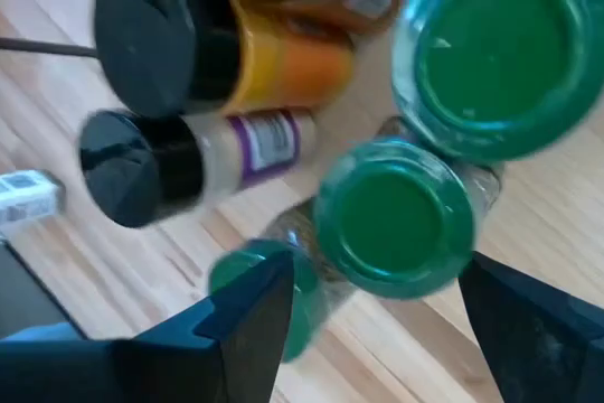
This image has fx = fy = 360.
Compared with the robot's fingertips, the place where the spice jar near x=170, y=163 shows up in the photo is higher.
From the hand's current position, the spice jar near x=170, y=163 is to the left.
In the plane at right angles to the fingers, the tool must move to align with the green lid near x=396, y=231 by 0.003 m to the right and 0.015 m up.
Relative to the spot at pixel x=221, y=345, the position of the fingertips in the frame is higher.
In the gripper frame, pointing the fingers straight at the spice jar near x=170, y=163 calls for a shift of 0.075 m to the left and 0.022 m up.
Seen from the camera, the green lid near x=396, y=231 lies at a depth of 0.095 m.
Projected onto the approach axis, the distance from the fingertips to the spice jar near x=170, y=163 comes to 0.033 m.
